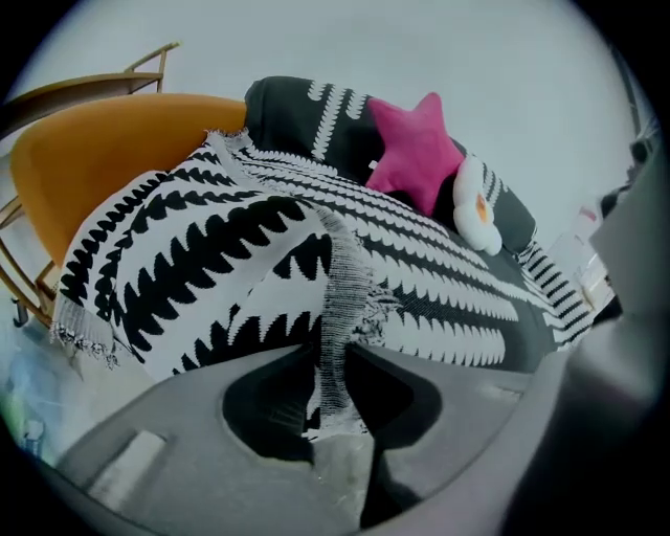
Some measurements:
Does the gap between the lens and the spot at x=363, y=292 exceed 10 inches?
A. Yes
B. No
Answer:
B
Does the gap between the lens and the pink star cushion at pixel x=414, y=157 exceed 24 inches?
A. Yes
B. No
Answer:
B
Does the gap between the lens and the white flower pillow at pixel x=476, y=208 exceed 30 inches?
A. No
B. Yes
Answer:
A
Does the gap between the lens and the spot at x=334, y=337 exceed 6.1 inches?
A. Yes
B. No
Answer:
B
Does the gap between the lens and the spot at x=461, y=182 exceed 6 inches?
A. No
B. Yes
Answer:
B
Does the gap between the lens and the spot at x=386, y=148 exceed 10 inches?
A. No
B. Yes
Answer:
B
